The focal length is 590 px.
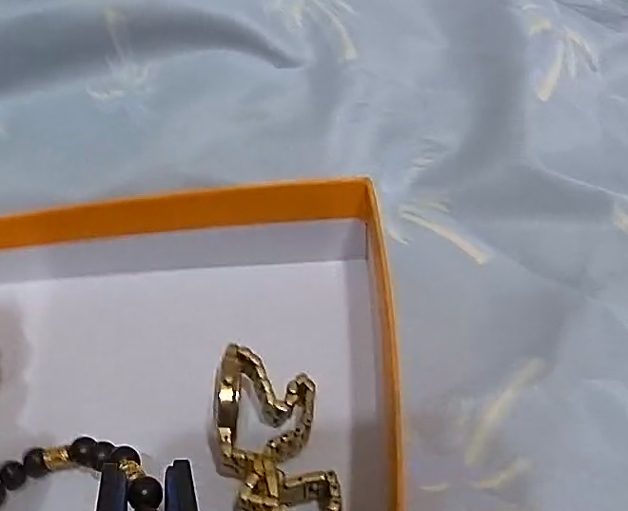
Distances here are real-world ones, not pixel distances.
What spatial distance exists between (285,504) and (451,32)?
176 mm

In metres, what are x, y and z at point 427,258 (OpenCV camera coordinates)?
(0.035, 0.000, 0.181)

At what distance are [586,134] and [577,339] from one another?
0.250ft

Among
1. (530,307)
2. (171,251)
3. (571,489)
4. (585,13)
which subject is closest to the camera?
(571,489)

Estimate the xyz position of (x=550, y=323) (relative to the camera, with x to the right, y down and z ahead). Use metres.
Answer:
(0.068, 0.016, 0.157)

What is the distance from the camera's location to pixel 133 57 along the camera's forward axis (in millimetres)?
234

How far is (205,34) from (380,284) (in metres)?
0.136

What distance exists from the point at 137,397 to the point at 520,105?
0.518ft

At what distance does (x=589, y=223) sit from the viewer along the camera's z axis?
0.172m

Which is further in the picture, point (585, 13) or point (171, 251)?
point (585, 13)

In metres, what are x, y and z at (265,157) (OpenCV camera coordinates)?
(-0.016, -0.035, 0.208)

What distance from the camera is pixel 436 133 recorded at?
0.203 metres

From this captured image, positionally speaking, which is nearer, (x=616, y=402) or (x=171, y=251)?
(x=616, y=402)

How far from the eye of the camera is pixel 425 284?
17.4 centimetres

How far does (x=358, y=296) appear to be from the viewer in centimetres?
17.4

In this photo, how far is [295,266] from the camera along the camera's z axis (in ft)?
0.606

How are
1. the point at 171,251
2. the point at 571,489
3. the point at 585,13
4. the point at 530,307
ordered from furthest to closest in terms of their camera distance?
1. the point at 585,13
2. the point at 171,251
3. the point at 530,307
4. the point at 571,489

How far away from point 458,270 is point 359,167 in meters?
0.052

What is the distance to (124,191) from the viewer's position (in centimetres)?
21.0

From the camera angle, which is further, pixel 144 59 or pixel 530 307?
pixel 144 59

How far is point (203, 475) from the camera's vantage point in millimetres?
139

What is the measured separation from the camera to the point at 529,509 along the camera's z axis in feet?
0.408

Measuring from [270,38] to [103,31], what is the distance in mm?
72
